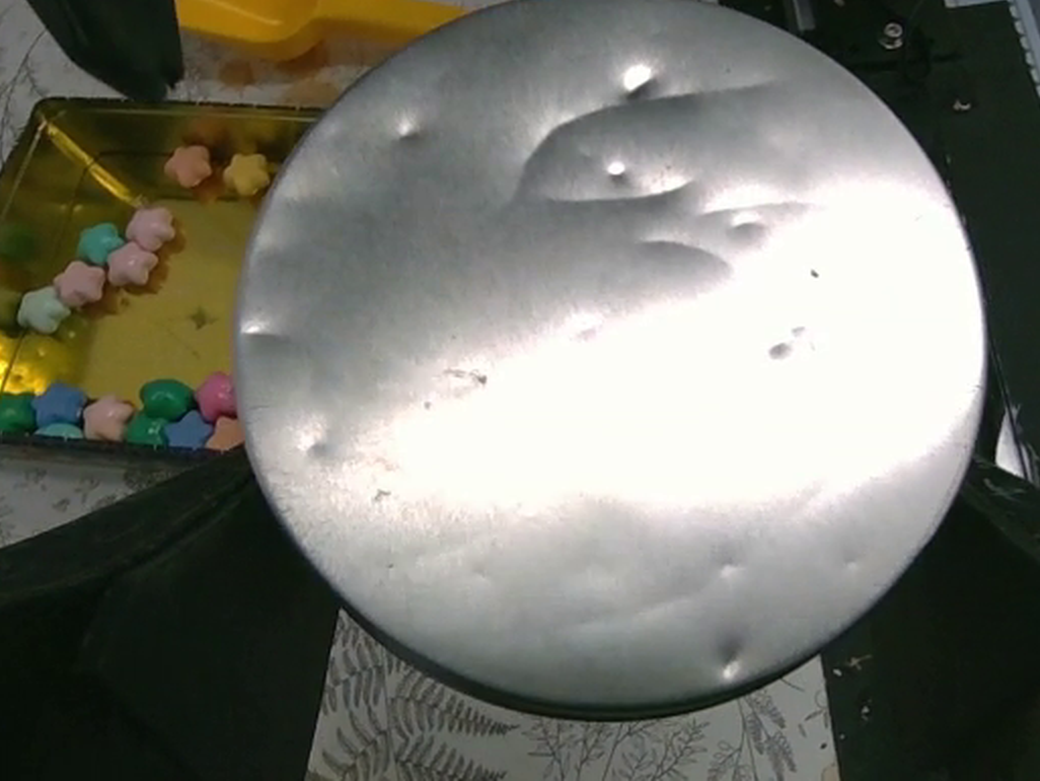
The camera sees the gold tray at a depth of 461 millimeters.
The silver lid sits 94 millimeters from the camera.
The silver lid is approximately 79 millimeters in width.
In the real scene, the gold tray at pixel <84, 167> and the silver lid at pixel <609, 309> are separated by 471 millimeters, point to point.
